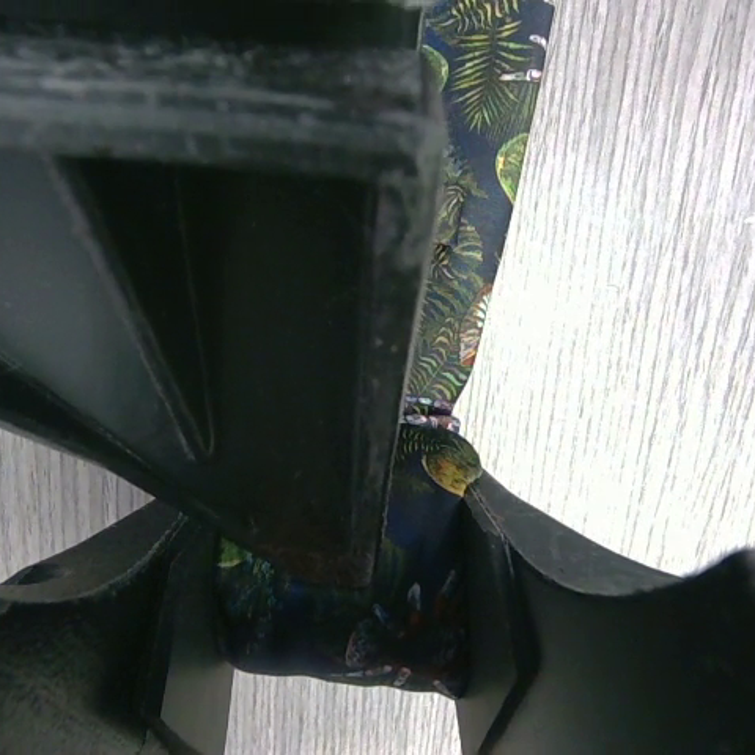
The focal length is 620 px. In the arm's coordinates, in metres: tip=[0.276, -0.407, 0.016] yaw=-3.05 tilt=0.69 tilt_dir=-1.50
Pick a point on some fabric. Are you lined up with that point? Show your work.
Fabric: at (394, 633)
Spot straight below the gripper: (341, 456)
Error right in the picture ≈ 0.009 m
Error up in the picture ≈ -0.015 m
Picture right, in the arm's axes = (cos(yaw), sin(yaw)) = (cos(-3.05), sin(-3.05)) = (-0.996, -0.091)
Picture up, in the arm's axes = (-sin(yaw), cos(yaw)) = (0.091, -0.996)
Move = error right × picture right + error up × picture up = 0.009 × (-0.996, -0.091) + (-0.015) × (0.091, -0.996) = (-0.010, 0.014) m
Target = tip + move = (0.276, -0.407) + (-0.010, 0.014) = (0.266, -0.393) m
Length of the move = √((-0.010)² + 0.014²) = 0.017 m
Lined up (within 0.02 m)? 0.017 < 0.02, so yes
